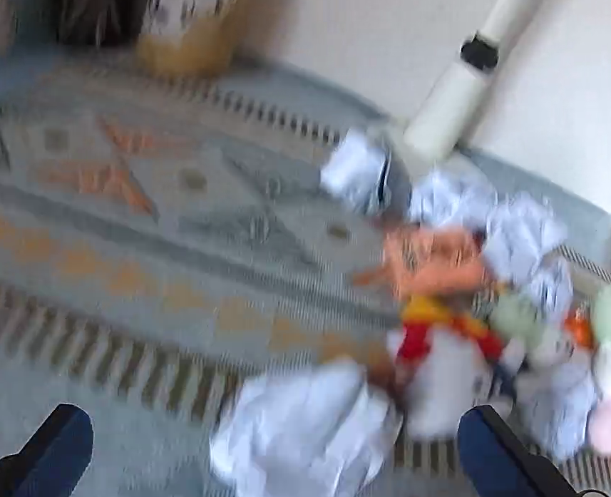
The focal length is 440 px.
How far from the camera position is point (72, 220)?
208 mm

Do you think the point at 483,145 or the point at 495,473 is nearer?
the point at 495,473

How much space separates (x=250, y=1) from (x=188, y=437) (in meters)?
0.357

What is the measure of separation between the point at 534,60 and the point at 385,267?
32.9 centimetres

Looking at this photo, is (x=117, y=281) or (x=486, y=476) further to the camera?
(x=117, y=281)

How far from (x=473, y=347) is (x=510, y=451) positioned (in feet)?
0.425

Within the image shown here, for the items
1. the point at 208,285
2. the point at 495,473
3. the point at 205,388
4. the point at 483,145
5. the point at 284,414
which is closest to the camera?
the point at 495,473

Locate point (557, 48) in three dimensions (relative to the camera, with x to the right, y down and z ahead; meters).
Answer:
(0.285, -0.227, 0.397)

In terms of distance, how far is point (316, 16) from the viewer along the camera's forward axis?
41.0cm

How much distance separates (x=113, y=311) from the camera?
7.13 inches

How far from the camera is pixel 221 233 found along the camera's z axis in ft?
0.807

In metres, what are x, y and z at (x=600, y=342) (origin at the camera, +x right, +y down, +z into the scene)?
(0.200, 0.058, 0.242)

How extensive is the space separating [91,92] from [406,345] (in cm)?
29.6

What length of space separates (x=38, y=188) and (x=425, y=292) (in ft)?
0.765

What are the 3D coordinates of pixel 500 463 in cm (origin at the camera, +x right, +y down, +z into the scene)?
(4.4, 4.6, 8.2)

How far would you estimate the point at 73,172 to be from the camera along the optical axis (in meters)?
0.234

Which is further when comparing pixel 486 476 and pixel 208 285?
pixel 208 285

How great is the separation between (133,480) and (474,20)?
18.85 inches

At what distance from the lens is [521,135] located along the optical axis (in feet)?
1.540

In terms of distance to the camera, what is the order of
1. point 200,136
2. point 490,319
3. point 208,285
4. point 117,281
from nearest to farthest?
1. point 117,281
2. point 208,285
3. point 490,319
4. point 200,136

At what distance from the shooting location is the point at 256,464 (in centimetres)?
13.4

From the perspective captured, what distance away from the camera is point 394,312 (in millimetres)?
256

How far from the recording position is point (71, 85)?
0.992 feet
